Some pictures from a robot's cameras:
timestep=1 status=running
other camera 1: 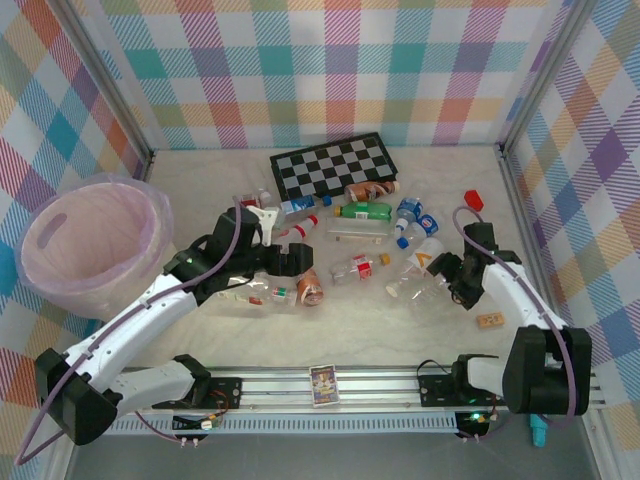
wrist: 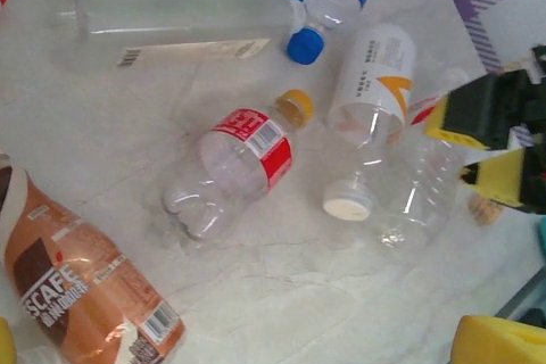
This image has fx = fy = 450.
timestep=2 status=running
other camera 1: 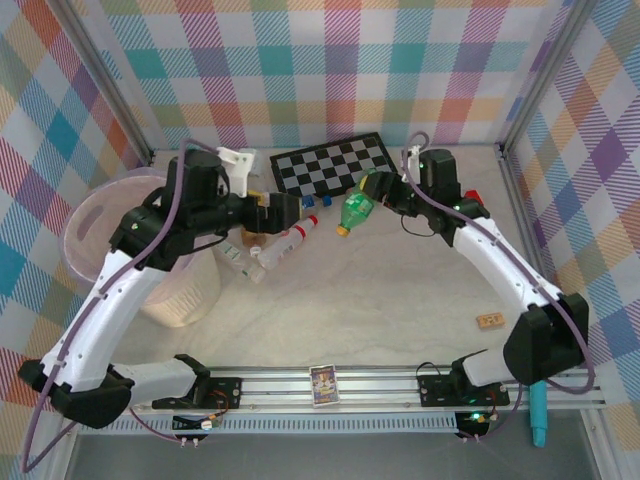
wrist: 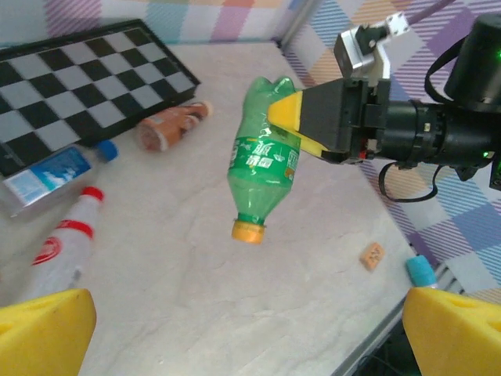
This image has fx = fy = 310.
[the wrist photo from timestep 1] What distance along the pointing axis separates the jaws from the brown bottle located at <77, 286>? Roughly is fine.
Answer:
4 inches
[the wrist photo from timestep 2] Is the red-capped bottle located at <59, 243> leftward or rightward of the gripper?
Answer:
left
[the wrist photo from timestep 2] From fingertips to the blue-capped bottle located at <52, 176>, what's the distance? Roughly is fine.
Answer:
15 inches
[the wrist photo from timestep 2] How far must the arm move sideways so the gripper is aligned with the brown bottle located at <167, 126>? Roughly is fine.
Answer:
5 inches left
